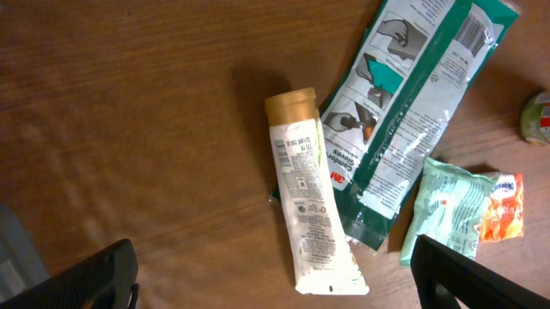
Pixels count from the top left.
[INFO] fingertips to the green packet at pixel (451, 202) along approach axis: 17.0cm
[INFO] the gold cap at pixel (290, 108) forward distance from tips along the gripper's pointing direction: 16.1cm
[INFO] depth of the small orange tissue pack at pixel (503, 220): 31.4cm
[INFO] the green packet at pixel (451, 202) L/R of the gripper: Right
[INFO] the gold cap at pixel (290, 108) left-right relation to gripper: Right
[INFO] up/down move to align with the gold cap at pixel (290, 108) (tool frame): 0.3cm up
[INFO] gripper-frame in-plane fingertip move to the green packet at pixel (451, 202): 18.6cm right, 10.2cm down
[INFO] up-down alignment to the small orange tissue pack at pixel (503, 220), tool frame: 13.3cm down
